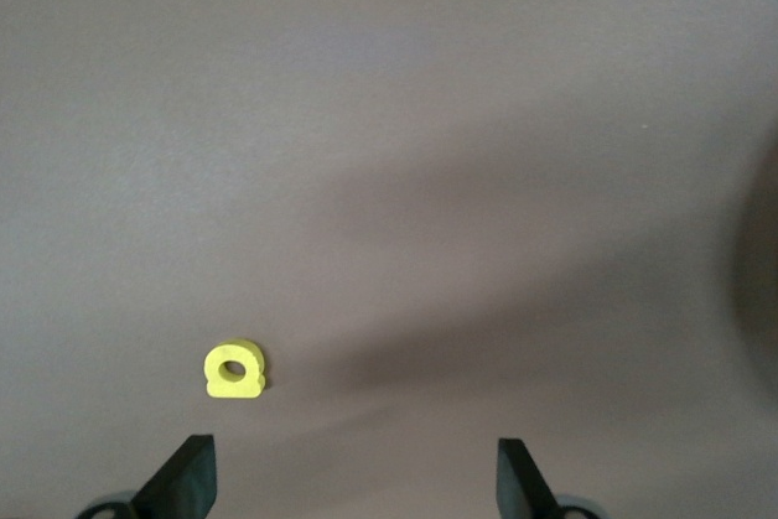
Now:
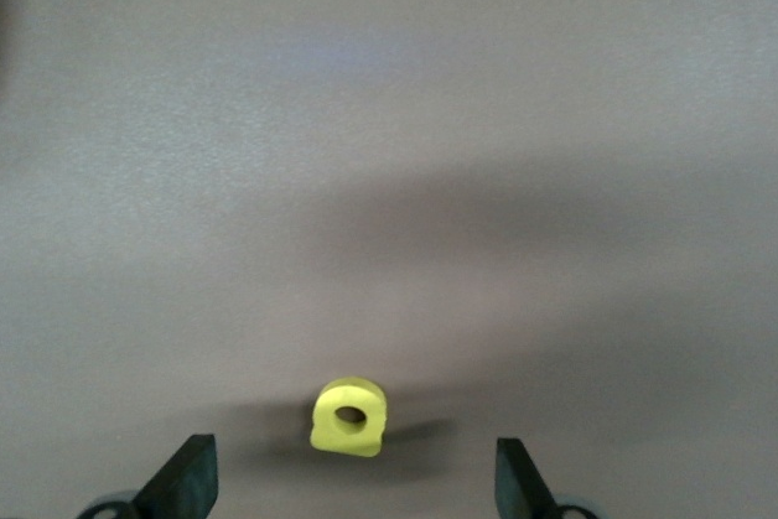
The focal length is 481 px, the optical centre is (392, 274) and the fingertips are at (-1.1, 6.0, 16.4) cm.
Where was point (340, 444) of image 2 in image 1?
[229, 390]
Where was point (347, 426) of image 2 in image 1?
[232, 376]
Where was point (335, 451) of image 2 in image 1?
[225, 396]
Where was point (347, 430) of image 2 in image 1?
[232, 379]
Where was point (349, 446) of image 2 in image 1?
[236, 391]
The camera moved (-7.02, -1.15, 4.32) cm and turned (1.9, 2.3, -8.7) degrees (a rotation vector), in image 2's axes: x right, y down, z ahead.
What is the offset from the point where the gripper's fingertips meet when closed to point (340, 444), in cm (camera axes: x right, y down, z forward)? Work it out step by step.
Same point in image 1: (229, 390)
Lens distortion: small
With the camera's turn undone = (229, 390) rotated by (-1.9, -2.3, 8.7) degrees = (188, 381)
Disparity in x = 188 − 340 = -152 px
Pixels from centre = 188 − 392 = -204 px
Depth = (focal length × move right − pixels from centre × move ahead) ÷ disparity = (481 × (-7.02) − (-204) × 4.32) ÷ (-152) = (-3376.62 − (-881.28)) ÷ (-152) = -2495.34 ÷ (-152) = 16.4 cm
Right of the camera = (x − centre x) × depth ÷ focal length = (340 − 392) × 16.4 ÷ 481 = -1.8 cm
Down from the camera = (y − centre y) × depth ÷ focal length = (444 − 274) × 16.4 ÷ 481 = 5.8 cm
From the fingertips = (right, down, depth) − fingertips = (-1.8, 5.8, 16.4) − (-1.1, 6.0, 16.4) = (-0.7, -0.2, 0.0) cm
Between the fingers? yes
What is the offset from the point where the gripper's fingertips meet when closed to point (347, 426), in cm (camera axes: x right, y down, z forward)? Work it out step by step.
Same point in image 1: (232, 376)
Lens distortion: small
With the camera's turn undone = (232, 376) rotated by (-1.9, -2.3, 8.7) degrees = (194, 367)
Disparity in x = 194 − 347 = -153 px
Pixels from centre = 194 − 392 = -198 px
Depth = (focal length × move right − pixels from centre × move ahead) ÷ disparity = (481 × (-7.02) − (-198) × 4.32) ÷ (-153) = (-3376.62 − (-855.36)) ÷ (-153) = -2521.26 ÷ (-153) = 16.5 cm
Right of the camera = (x − centre x) × depth ÷ focal length = (347 − 392) × 16.5 ÷ 481 = -1.5 cm
Down from the camera = (y − centre y) × depth ÷ focal length = (426 − 274) × 16.5 ÷ 481 = 5.2 cm
From the fingertips = (right, down, depth) − fingertips = (-1.5, 5.2, 16.5) − (-1.1, 6.0, 16.4) = (-0.4, -0.8, 0.1) cm
Between the fingers? yes
